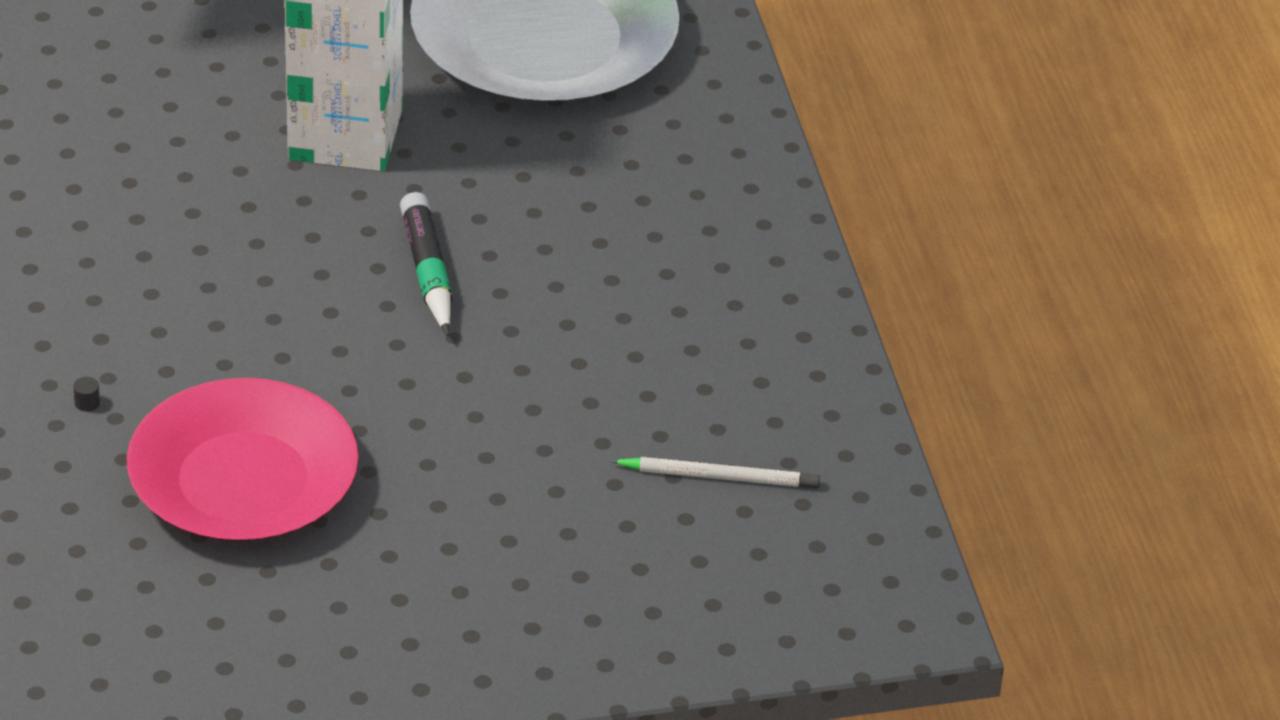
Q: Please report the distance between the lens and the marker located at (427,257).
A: ~2.78 meters.
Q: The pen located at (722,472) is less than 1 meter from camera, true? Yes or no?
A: No.
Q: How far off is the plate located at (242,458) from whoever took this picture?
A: ~2.66 meters.
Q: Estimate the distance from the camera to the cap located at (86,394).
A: ~2.68 meters.
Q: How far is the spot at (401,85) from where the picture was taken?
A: ~2.90 meters.
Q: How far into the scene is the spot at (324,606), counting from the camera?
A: ~2.57 meters.
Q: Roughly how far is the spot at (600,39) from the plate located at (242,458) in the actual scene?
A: ~0.48 meters.
